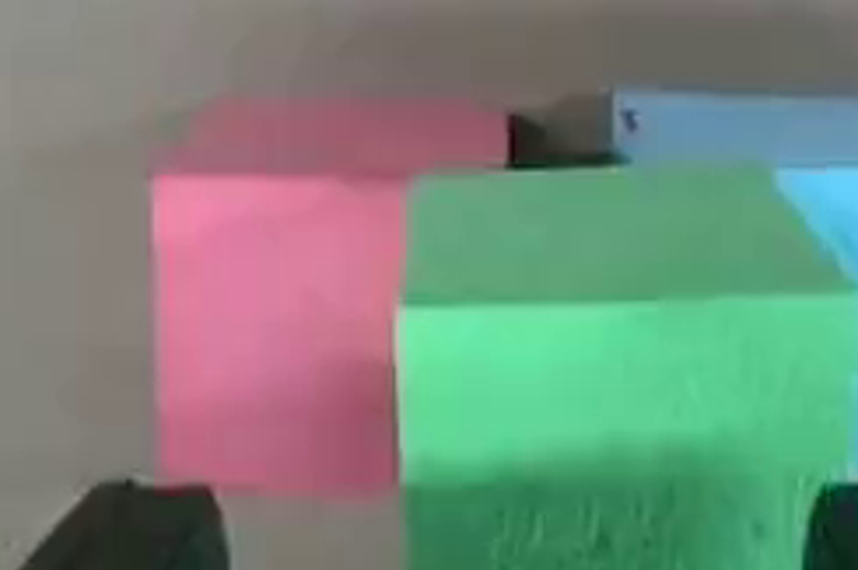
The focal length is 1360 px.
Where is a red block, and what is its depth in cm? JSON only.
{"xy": [278, 201], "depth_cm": 22.9}
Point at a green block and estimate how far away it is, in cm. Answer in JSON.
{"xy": [628, 340], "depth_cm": 17.1}
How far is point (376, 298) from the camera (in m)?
0.233
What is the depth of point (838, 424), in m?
0.177
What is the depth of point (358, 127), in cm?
26.6
